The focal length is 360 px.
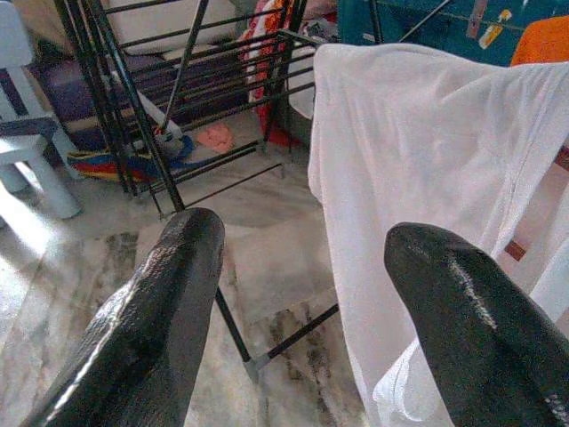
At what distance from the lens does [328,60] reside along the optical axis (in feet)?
1.191

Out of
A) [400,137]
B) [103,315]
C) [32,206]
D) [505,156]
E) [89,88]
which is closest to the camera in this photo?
[103,315]

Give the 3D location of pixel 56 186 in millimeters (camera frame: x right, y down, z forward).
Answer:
(-756, -91, 1171)

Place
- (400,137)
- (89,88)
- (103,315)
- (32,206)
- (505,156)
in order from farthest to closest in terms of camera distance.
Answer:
(32,206) > (89,88) > (400,137) > (505,156) > (103,315)

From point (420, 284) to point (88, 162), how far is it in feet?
4.246

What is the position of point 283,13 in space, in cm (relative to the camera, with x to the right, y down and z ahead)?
(-1.7, -57.5, 103.7)

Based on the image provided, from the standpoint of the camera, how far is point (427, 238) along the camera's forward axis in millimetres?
86

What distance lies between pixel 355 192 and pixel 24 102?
1.324 metres

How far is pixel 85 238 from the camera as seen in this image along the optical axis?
3.818 feet

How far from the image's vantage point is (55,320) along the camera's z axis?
95.4 cm

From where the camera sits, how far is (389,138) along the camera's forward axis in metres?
0.315

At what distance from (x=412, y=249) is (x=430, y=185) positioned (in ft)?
0.698

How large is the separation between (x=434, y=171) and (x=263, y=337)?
728mm

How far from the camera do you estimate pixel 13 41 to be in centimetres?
111.6

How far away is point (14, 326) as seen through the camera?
37.33 inches

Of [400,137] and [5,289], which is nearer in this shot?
[400,137]

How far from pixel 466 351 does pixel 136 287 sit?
2.41 inches

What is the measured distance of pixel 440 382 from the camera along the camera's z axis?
0.258 ft

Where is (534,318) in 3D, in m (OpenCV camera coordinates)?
(0.041, 0.017, 0.060)

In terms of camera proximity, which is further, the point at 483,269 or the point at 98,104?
the point at 98,104

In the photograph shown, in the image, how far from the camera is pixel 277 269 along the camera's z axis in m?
1.044

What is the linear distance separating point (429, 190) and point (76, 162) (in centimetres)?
119.3

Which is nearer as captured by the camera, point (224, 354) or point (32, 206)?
point (224, 354)
